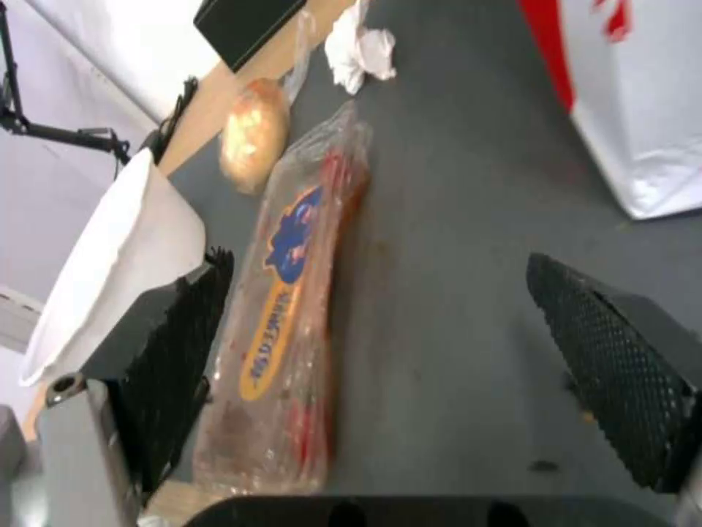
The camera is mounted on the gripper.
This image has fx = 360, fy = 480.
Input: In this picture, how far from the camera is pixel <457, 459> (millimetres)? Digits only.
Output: 161
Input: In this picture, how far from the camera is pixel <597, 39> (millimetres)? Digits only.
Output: 119
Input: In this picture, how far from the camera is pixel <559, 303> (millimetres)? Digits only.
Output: 104
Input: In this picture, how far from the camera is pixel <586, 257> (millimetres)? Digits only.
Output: 159
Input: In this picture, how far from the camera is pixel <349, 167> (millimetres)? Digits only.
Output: 258
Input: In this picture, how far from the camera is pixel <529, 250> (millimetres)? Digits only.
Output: 176
